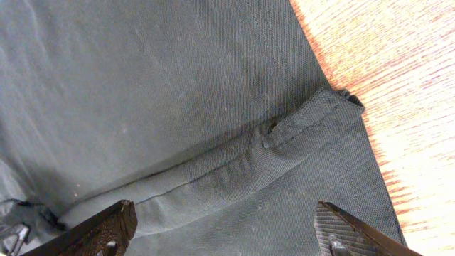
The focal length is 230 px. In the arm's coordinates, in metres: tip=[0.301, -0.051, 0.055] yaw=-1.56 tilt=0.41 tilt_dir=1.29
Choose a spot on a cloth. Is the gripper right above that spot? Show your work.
Cloth: pixel (152, 85)
Where the gripper would land: (264, 150)
Error right in the picture ≈ -0.090 m
Error up in the picture ≈ 0.038 m
Picture right, in the arm's axes = (cos(yaw), sin(yaw)) = (cos(-1.56), sin(-1.56)) = (0.011, -1.000)
Picture up, in the arm's axes = (-sin(yaw), cos(yaw)) = (1.000, 0.011)
Move = error right · picture right + error up · picture up = -0.090 · (0.011, -1.000) + 0.038 · (1.000, 0.011) = (0.037, 0.090) m
Target = tip + move = (0.301, -0.051) + (0.037, 0.090) = (0.338, 0.039) m
Distance to move = √(0.037² + 0.090²) = 0.097 m
Lined up (within 0.02 m)? 0.097 ≥ 0.02, so no
